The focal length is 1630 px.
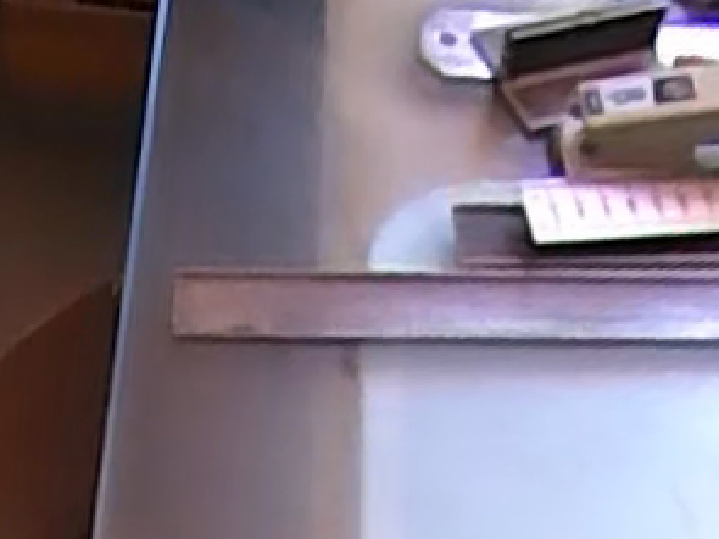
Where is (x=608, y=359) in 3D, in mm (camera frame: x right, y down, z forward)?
(90, 33, 598)

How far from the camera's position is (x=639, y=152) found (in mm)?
640

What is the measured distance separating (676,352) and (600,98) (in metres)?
0.10

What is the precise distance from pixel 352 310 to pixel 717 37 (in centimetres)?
23.9

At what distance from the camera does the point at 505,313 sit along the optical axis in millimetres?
603

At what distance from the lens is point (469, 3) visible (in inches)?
28.28

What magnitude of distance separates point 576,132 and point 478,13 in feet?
0.33

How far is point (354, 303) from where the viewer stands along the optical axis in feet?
1.95

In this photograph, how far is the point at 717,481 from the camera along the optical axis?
1.843ft

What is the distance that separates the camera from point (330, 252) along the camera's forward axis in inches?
25.35

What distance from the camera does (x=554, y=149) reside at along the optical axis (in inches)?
26.52

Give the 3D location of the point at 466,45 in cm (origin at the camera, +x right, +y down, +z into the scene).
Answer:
(4.6, -9.6, 70.0)

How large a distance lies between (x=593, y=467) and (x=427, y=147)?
187mm

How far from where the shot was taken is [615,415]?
578 millimetres

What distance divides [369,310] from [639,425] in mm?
103

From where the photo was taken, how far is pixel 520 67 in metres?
0.69

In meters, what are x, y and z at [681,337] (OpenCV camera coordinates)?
(0.118, 0.025, 0.606)

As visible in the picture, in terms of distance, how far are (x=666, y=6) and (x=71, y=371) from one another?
1.204 ft
